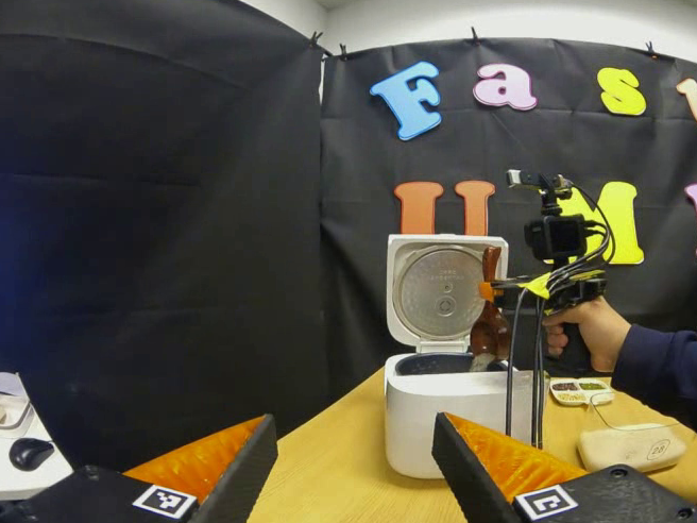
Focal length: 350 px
- distance from camera to the table at (338, 511)?
A. 0.307 meters
B. 0.206 meters
C. 0.093 meters
D. 0.139 meters
- A. 0.307 meters
- distance from camera to the white rice cooker at (446, 405)?
A. 0.512 meters
B. 0.233 meters
C. 0.345 meters
D. 0.157 meters
- C. 0.345 meters
- distance from camera to the spot at pixel (392, 428)?
A. 0.378 meters
B. 0.666 meters
- A. 0.378 meters
- distance from camera to the spot at pixel (436, 320)?
A. 1.005 meters
B. 0.612 meters
C. 1.650 meters
- B. 0.612 meters
- distance from camera to the spot at pixel (577, 343)?
A. 0.324 meters
B. 0.181 meters
C. 0.056 meters
D. 0.101 meters
- A. 0.324 meters
- distance from camera to the spot at pixel (338, 20)?
A. 1.286 meters
B. 0.852 meters
- A. 1.286 meters
